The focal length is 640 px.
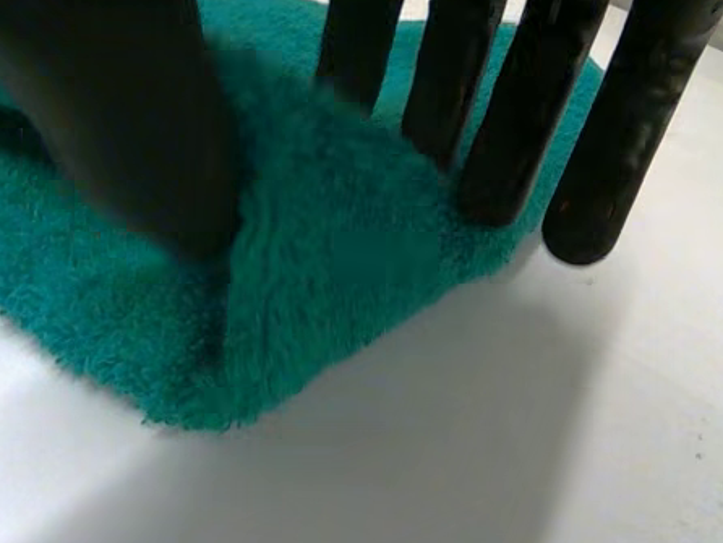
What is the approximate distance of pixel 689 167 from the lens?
413 millimetres

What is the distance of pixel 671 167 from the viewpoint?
1.343ft

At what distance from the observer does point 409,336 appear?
27.2 centimetres

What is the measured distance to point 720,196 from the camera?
0.394m

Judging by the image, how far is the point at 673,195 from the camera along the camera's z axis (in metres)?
0.387
